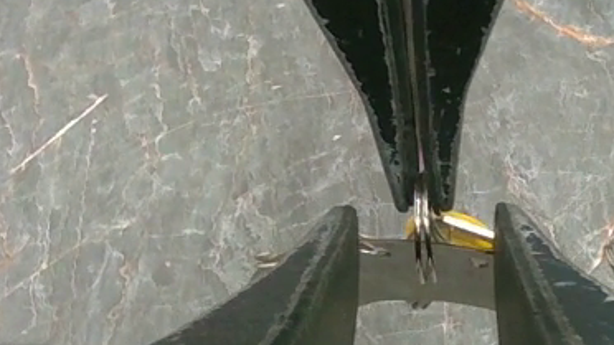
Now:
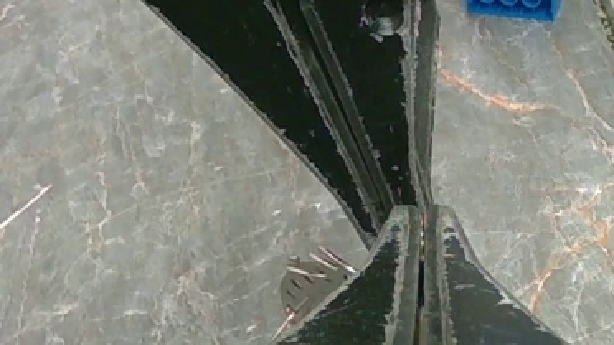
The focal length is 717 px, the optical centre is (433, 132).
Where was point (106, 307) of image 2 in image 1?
[164, 225]
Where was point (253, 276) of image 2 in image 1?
[312, 202]
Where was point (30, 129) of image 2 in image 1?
[84, 35]
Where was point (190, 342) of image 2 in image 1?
[249, 265]
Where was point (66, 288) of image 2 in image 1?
[124, 202]
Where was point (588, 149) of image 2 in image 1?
out of view
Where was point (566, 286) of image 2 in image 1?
out of view
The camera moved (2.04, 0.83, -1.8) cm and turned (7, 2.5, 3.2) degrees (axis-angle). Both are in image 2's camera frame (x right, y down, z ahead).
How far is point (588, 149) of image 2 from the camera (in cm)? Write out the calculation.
In image 1: out of view, so can't triangulate
Estimated depth ≈ 41.2 cm
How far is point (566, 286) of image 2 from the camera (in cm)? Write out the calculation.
In image 1: out of view, so can't triangulate
Estimated depth ≈ 35.3 cm
